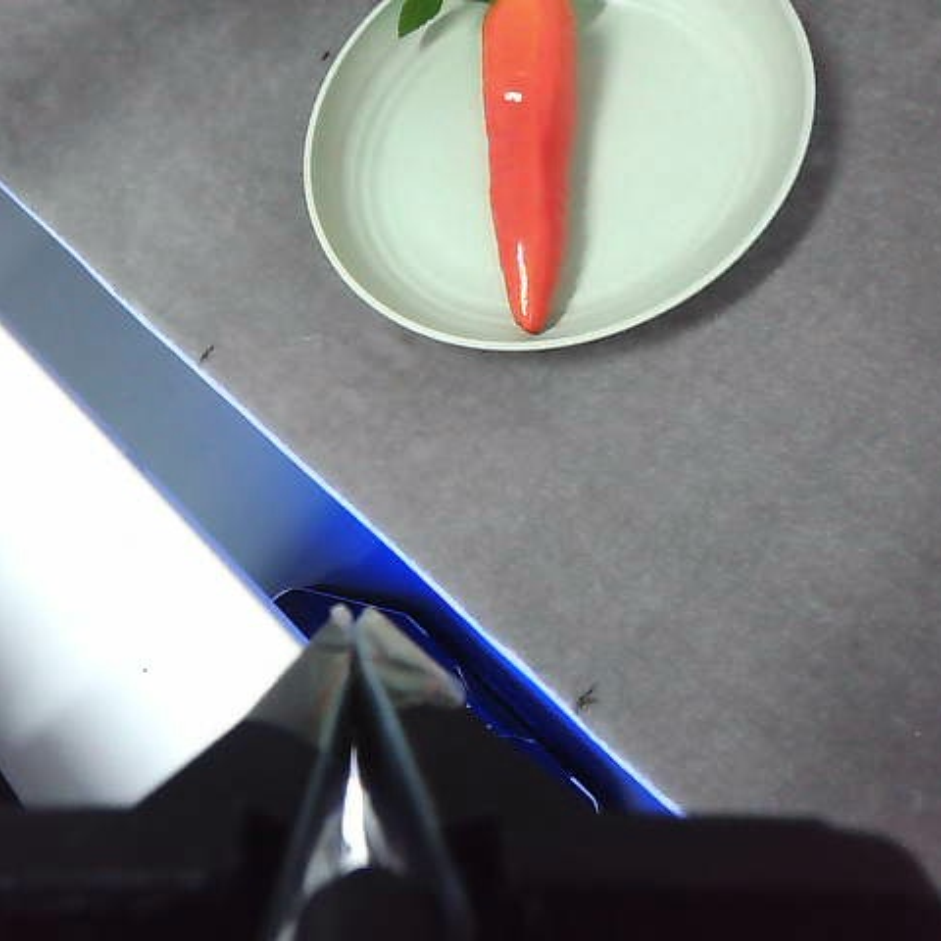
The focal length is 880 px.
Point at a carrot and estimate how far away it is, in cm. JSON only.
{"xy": [530, 146], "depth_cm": 33.9}
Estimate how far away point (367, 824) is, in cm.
11.2
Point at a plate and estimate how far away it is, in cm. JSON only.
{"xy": [694, 177], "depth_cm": 34.6}
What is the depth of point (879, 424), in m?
0.304
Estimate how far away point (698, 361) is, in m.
0.330
